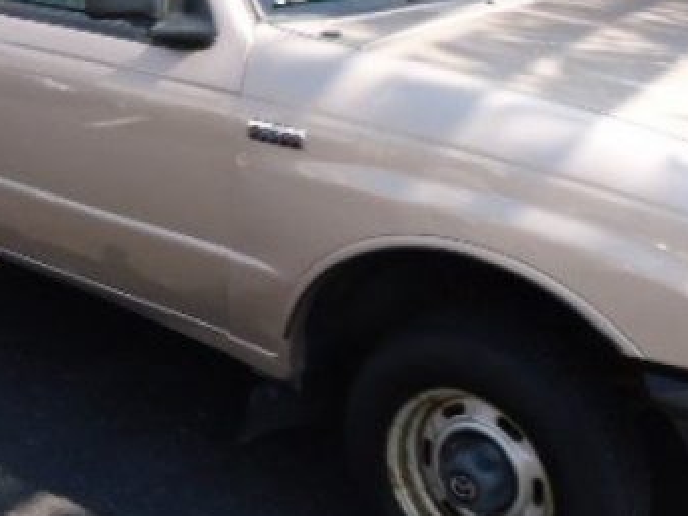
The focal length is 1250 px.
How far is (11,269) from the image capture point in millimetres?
5108

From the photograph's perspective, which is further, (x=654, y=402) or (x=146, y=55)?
(x=146, y=55)

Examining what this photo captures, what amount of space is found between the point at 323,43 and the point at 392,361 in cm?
77

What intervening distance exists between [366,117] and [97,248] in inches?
40.8

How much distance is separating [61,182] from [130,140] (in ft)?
1.10

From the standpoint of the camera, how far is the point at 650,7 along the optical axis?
358cm

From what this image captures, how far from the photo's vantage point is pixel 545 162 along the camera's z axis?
8.39ft

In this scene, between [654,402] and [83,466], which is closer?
[654,402]

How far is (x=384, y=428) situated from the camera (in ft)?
9.79

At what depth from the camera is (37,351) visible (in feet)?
14.3

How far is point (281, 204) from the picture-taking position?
2.96 m

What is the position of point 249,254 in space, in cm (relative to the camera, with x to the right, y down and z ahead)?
(-23, -1, 308)

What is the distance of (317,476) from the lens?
11.8ft

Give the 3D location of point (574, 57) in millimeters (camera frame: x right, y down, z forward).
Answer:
(549, -479, 2936)

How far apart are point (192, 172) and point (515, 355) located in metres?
0.97

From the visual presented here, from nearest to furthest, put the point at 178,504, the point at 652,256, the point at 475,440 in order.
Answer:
the point at 652,256, the point at 475,440, the point at 178,504

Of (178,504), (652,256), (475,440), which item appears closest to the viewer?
(652,256)

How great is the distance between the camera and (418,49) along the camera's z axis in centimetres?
293

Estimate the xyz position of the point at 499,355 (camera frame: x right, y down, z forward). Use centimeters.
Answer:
(33, 21, 269)

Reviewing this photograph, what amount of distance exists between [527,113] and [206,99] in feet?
2.77

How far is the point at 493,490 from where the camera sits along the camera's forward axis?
286 centimetres

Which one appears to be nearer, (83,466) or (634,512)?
(634,512)

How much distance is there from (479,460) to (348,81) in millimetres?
915
